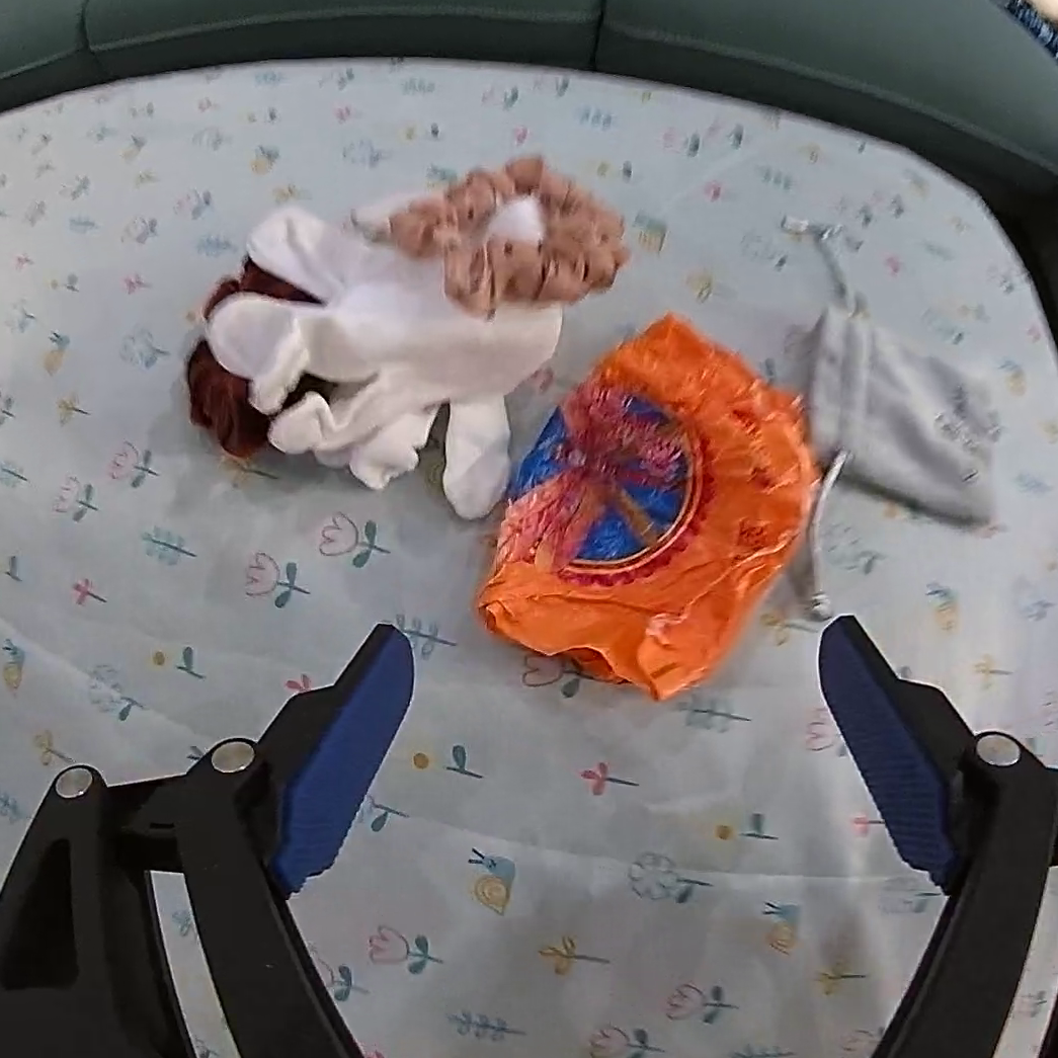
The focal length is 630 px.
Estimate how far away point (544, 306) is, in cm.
17.1
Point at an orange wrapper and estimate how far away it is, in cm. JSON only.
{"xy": [662, 495], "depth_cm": 20.3}
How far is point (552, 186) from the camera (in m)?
0.191
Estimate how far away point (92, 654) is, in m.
0.154
